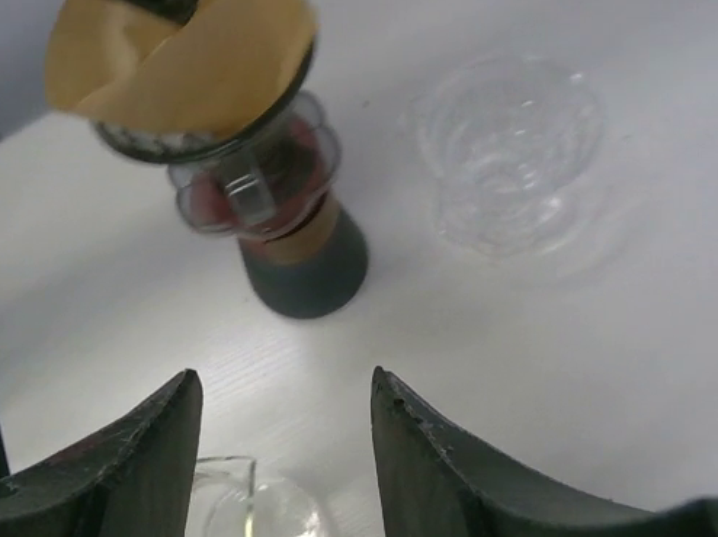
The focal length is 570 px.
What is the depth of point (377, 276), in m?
0.410
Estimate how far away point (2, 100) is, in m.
0.606
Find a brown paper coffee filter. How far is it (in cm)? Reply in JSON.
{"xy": [163, 92], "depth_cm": 21.4}
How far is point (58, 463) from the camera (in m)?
0.086
